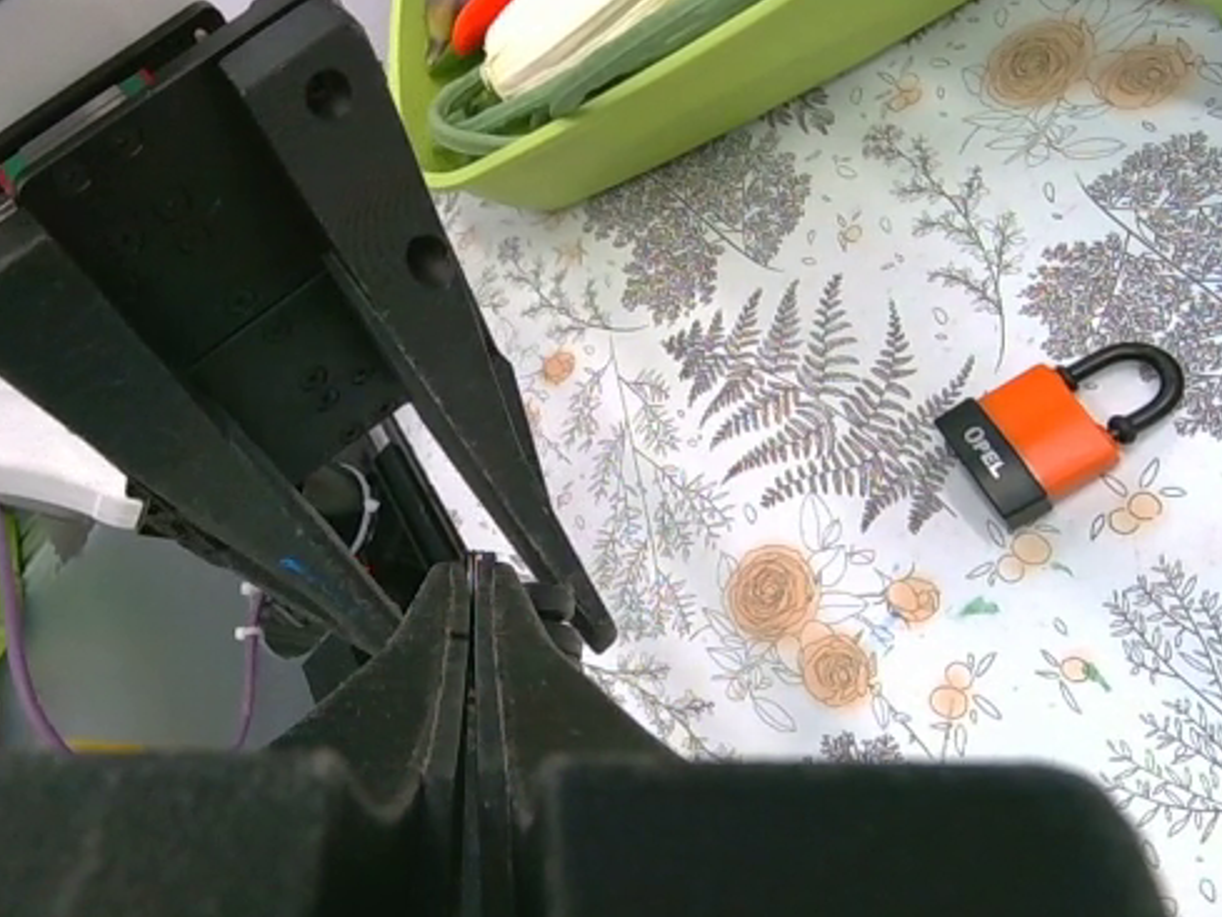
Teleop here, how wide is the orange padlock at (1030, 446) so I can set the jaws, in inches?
1.6
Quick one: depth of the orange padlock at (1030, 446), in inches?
13.0
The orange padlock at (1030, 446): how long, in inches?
2.8
